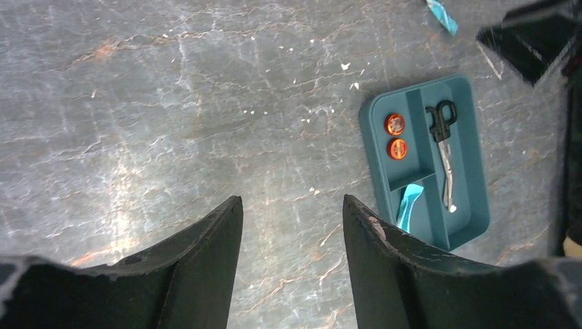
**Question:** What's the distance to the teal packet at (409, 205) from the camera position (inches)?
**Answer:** 14 inches.

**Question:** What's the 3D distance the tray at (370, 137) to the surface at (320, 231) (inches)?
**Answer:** 5 inches.

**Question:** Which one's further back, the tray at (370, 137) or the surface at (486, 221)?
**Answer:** The surface at (486, 221).

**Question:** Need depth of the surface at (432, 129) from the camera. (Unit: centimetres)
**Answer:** 37 centimetres.

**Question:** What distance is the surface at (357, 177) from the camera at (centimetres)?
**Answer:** 35 centimetres.

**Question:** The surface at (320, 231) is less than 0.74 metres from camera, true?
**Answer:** Yes.

